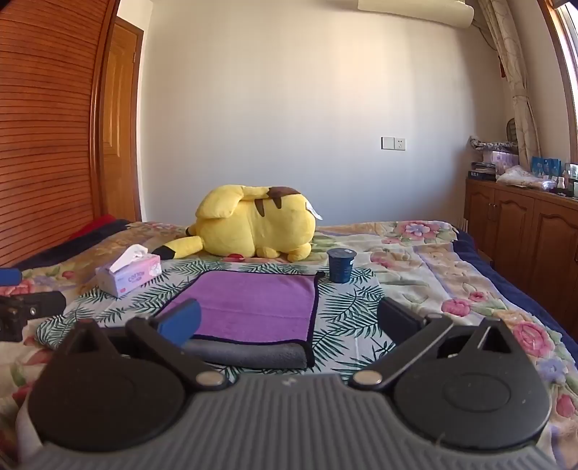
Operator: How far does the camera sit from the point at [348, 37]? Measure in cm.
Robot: 142.7 cm
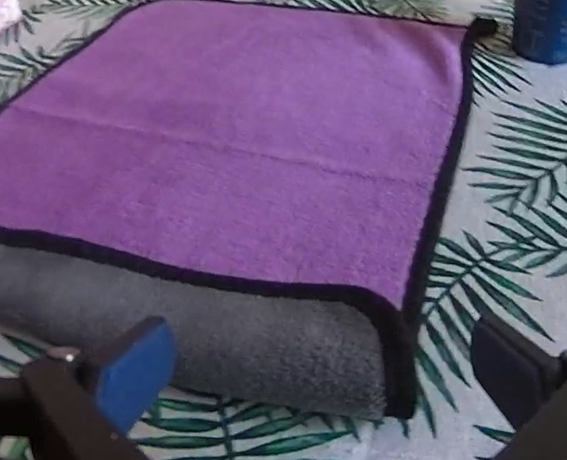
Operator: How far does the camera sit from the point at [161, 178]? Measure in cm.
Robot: 29.4 cm
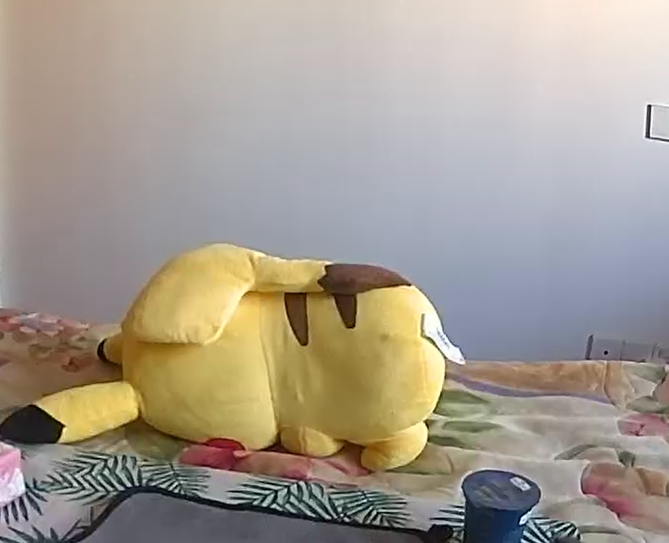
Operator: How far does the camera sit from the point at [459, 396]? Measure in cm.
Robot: 94.5 cm
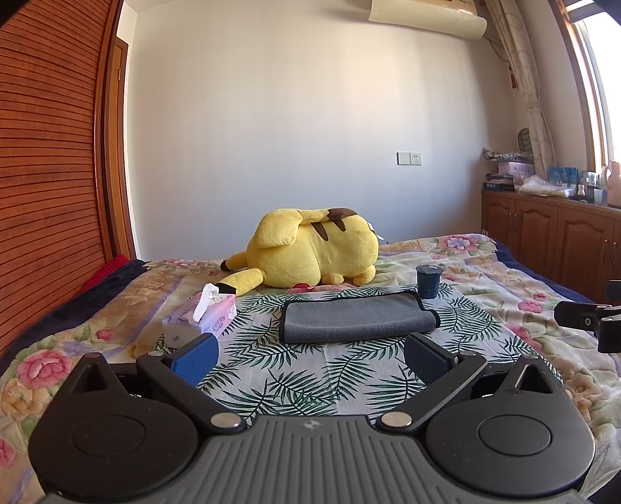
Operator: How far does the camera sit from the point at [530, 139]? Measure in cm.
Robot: 135.9 cm
